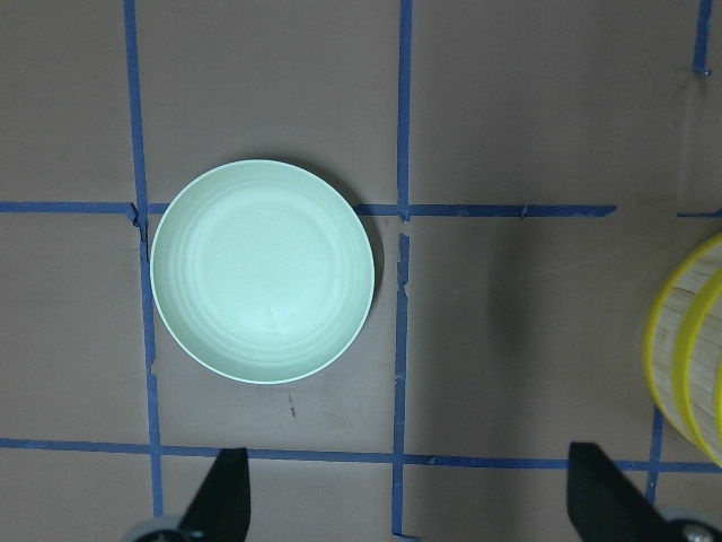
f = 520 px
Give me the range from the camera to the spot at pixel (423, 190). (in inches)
18.5
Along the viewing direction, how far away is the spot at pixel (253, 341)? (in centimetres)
49.5
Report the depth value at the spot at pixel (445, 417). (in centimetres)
50.2
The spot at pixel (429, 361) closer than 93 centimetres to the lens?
Yes
